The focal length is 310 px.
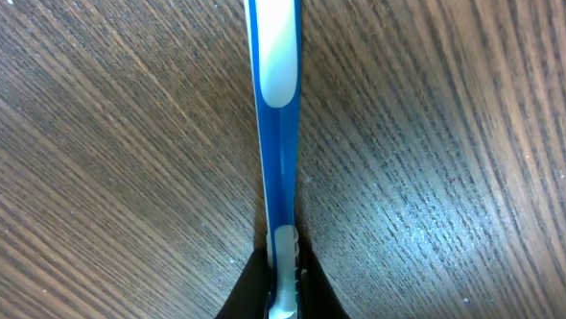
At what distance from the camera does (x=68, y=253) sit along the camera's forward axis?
0.335ft

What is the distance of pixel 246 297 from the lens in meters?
0.07

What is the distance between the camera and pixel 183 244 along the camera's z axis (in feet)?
0.32

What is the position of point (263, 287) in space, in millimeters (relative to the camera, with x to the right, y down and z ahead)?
(-5, 31, 75)

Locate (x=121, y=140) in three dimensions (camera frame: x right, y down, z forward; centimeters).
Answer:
(-4.2, -0.5, 8.2)

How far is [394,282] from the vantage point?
0.10 meters

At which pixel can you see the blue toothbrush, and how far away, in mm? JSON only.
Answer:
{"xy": [277, 126], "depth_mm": 77}

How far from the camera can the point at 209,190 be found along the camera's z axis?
0.09 m

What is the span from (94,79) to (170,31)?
2.3cm

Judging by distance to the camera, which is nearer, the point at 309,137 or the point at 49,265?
the point at 309,137

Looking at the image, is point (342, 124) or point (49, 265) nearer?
point (342, 124)

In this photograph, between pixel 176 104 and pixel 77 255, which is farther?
pixel 77 255

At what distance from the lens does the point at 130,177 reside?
87 mm

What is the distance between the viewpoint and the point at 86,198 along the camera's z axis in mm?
91

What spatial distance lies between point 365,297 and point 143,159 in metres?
0.08

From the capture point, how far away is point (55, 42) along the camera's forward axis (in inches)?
2.78

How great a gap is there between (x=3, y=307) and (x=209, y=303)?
0.08 m

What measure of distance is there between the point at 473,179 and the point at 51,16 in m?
0.11
